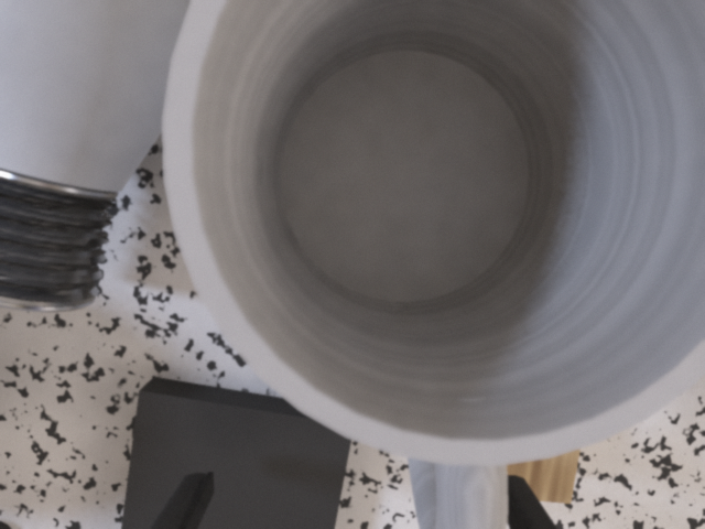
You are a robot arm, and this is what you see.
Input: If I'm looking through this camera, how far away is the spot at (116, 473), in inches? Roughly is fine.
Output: That's 5 in.
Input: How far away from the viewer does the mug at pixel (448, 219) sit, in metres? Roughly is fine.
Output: 0.13 m or so.
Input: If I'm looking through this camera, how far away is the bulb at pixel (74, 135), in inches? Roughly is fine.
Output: I'd estimate 4 in.
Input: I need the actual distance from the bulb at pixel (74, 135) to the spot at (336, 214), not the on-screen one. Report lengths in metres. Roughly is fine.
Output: I get 0.06 m.
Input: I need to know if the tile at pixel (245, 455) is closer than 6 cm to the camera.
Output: no
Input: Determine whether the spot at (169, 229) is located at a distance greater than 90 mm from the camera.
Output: yes
